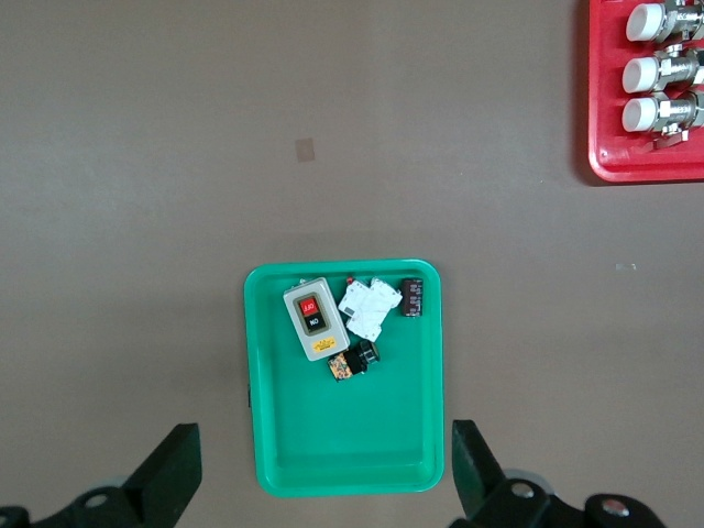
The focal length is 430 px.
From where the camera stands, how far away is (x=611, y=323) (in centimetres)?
60.7

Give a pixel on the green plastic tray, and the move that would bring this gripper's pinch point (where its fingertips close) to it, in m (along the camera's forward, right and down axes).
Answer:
(276, 441), offset (0.456, -0.105, 0.190)

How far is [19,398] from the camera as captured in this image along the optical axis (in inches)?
24.12

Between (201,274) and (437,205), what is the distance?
341 mm

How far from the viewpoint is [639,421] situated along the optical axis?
2.048ft

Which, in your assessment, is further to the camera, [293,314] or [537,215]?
[537,215]

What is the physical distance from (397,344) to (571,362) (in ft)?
0.835

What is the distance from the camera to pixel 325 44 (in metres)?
0.561

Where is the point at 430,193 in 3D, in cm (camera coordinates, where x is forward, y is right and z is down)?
(58.4, 10.3, -10.4)

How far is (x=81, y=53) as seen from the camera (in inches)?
22.02

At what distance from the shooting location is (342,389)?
0.612 metres

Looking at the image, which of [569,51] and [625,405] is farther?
[625,405]

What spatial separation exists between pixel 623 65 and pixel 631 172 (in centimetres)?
14.2

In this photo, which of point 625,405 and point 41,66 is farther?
point 625,405

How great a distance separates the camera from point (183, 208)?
0.584m

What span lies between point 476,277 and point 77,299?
56.4cm

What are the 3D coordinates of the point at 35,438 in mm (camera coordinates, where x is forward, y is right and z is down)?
(620, -469, 249)

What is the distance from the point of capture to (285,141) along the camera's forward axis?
575 millimetres
